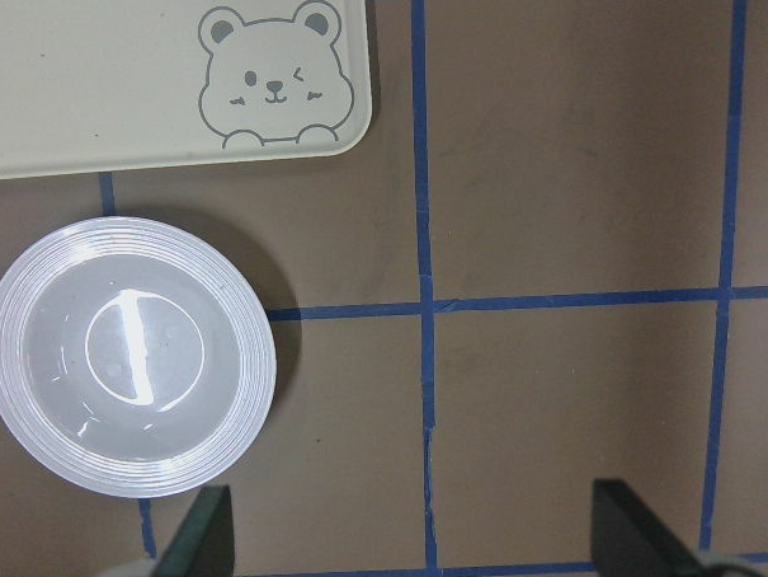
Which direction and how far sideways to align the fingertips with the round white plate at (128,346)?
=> left 0.203 meters
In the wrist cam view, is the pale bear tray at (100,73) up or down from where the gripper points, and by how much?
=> up 0.187 meters
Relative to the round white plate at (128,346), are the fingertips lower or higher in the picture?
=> lower
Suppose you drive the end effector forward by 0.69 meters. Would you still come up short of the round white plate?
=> no
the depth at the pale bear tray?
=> about 0.435 meters
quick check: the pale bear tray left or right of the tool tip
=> left
